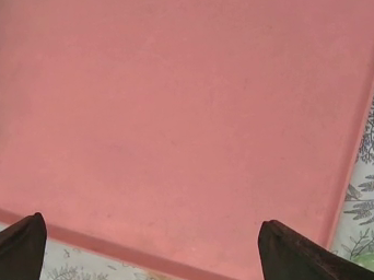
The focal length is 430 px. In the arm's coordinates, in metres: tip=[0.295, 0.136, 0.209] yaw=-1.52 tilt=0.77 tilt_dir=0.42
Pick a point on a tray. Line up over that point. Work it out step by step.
Tray: at (176, 75)
Where the gripper would land: (238, 159)
Offset right in the picture ≈ -0.049 m
Offset up in the picture ≈ 0.064 m
Picture right, in the arm's axes = (cos(yaw), sin(yaw)) = (cos(-1.52), sin(-1.52)) = (0.051, -0.999)
Picture up, in the arm's axes = (-sin(yaw), cos(yaw)) = (0.999, 0.051)
Move = offset right × picture right + offset up × picture up = -0.049 × (0.051, -0.999) + 0.064 × (0.999, 0.051) = (0.061, 0.052) m
New position = tip + move = (0.295, 0.136) + (0.061, 0.052) = (0.356, 0.188) m
Length of the move = √(0.061² + 0.052²) = 0.080 m
Already lined up (within 0.02 m)? 0.080 ≥ 0.02, so no
